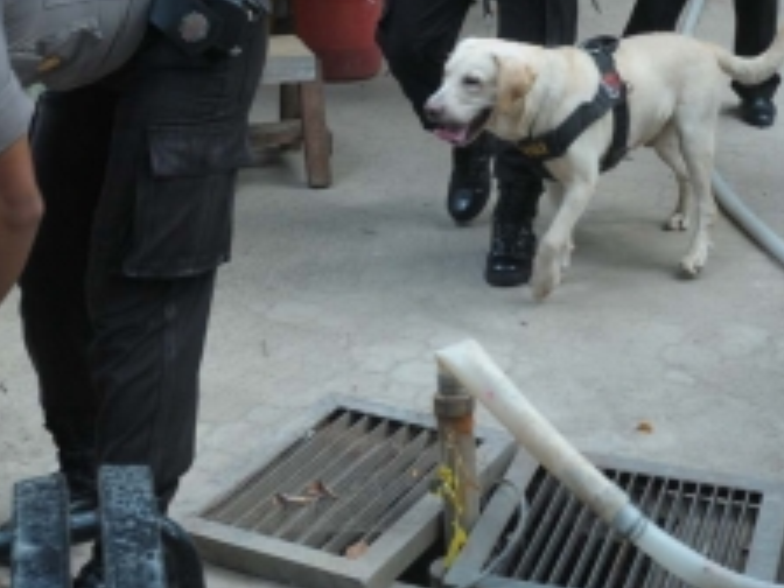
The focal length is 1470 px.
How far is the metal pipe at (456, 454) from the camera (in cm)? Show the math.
Endpoints: (439, 364), (450, 563)
Physical size ~ 39.8 cm
Apparent size = sqrt((450 - 439)**2 + (563 - 364)**2) = 199 px
Depth = focal length * physical size / apparent size = 1470 * 39.8 / 199 = 294.0 cm
